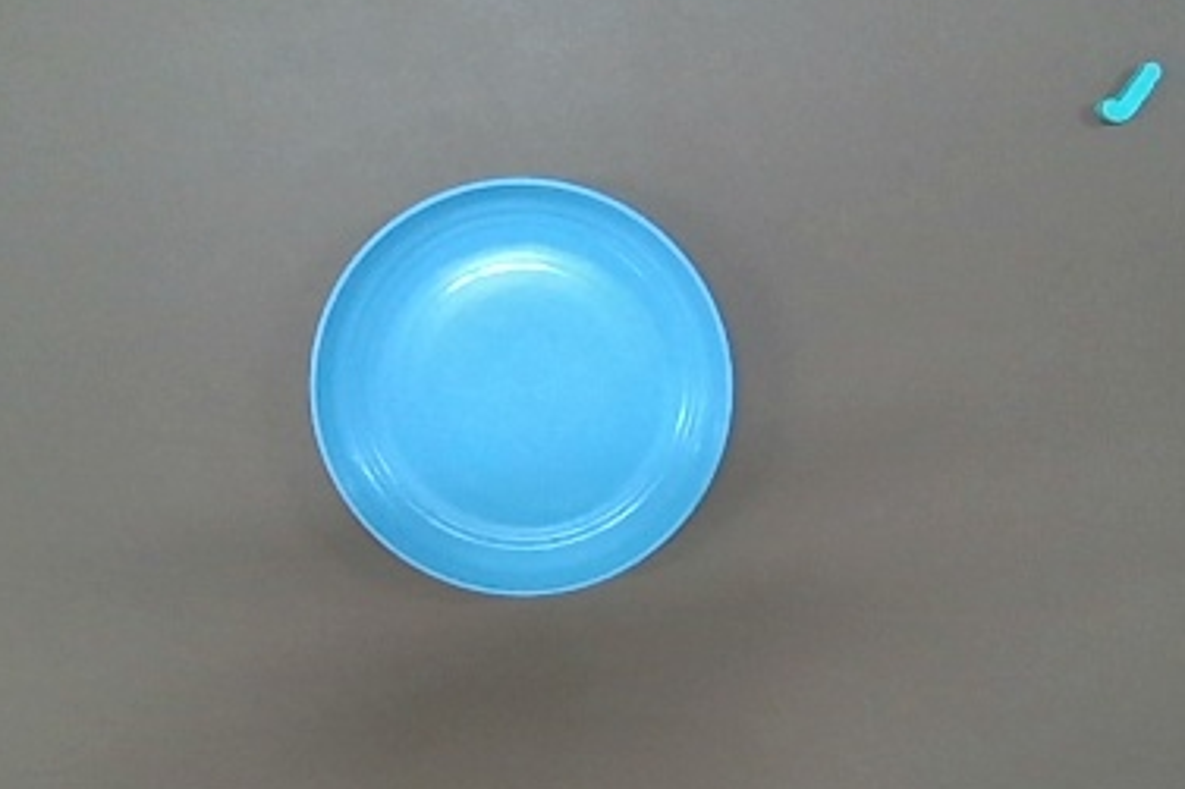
> How broad is the blue plate? Answer in a sentence.
It measures about 7.8 in.
> What's the range from the camera to the blue plate? Tell me briefly.
Roughly 23.1 in from the viewpoint.
